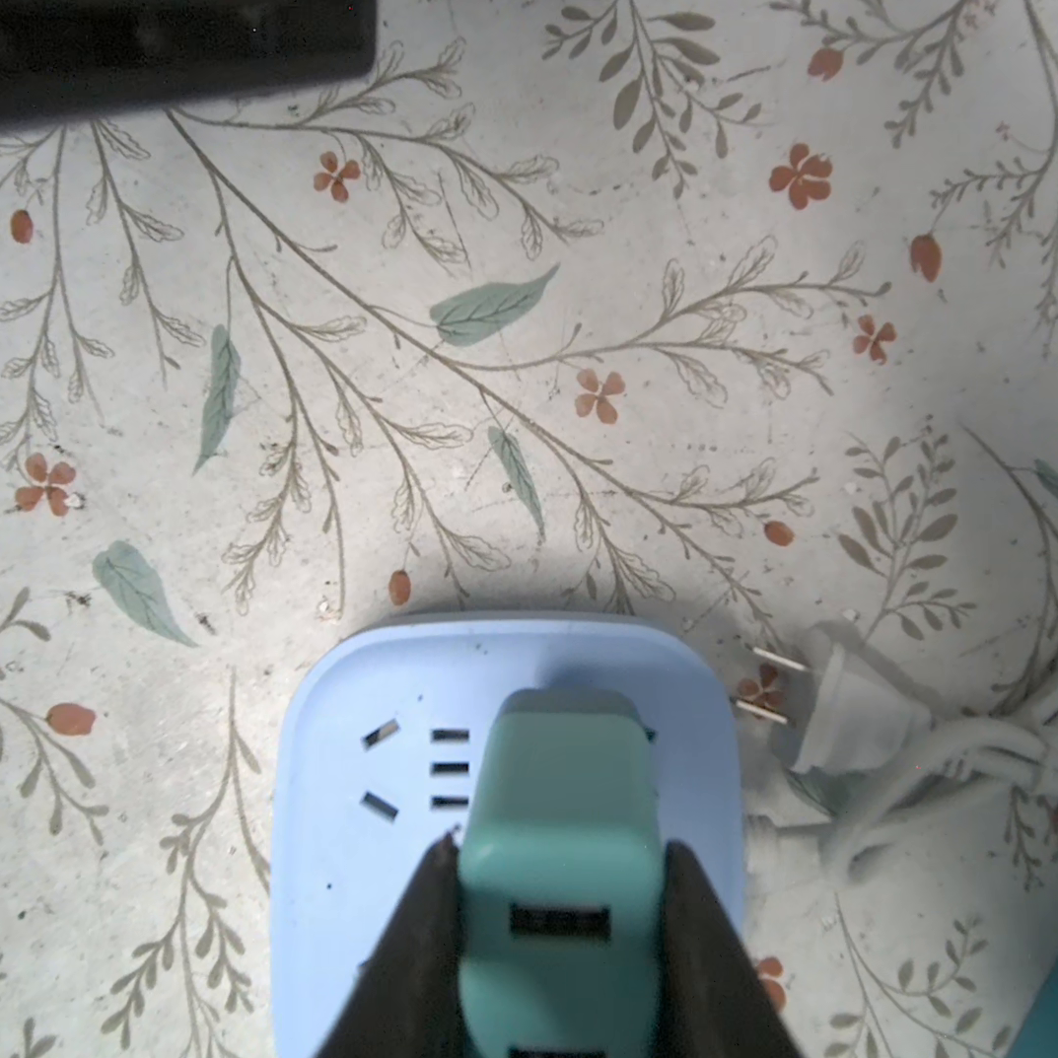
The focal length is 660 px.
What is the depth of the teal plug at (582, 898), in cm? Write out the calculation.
Real size ≈ 2.4 cm
Edge pixels: (460, 898), (661, 898)
Size in the image = 661 - 460 = 201 px
Depth = focal length × real size / size in the image = 660 × 2.4 / 201 = 7.9 cm
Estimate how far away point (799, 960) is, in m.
0.17
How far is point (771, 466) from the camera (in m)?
0.17
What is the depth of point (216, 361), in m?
0.17
